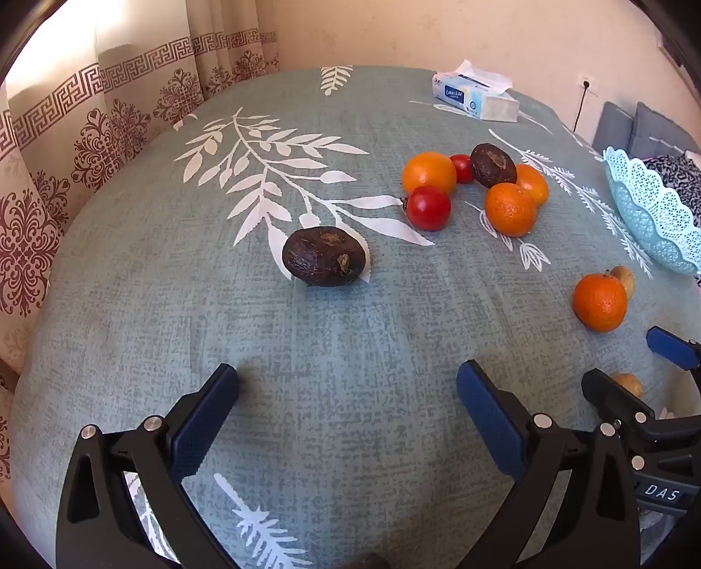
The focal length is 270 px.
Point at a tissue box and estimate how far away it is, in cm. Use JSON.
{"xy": [461, 91], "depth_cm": 30.0}
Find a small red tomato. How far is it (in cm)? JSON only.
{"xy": [427, 208], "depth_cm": 15.3}
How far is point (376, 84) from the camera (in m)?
0.374
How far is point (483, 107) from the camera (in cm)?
28.3
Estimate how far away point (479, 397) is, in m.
0.085
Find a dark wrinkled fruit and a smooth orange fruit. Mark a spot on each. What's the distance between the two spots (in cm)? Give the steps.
Dark wrinkled fruit: at (320, 255), depth: about 12.1 cm
Smooth orange fruit: at (509, 208), depth: about 14.7 cm
Gap across the image: about 12.4 cm
Depth gap = 14.7 - 12.1 = 2.6 cm
Straight-line distance = sqrt(gap across the image^2 + depth gap^2) = sqrt(12.4^2 + 2.6^2) = 12.7 cm
